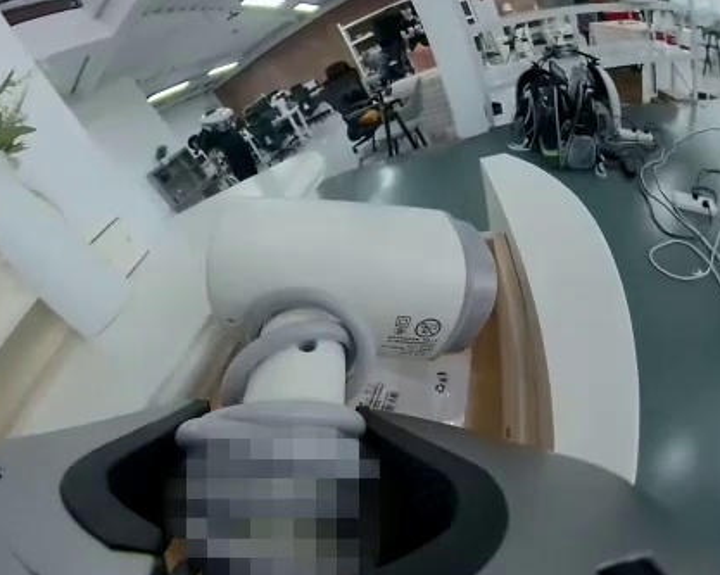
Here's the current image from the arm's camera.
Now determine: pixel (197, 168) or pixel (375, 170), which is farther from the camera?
Pixel (197, 168)
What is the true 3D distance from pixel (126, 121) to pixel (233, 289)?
4.18 metres
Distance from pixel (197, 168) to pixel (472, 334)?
4.02 metres
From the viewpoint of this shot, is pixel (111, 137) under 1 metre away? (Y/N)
N
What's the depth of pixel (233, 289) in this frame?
0.10 metres
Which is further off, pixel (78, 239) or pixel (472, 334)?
Pixel (78, 239)
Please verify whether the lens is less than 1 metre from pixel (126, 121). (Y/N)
N
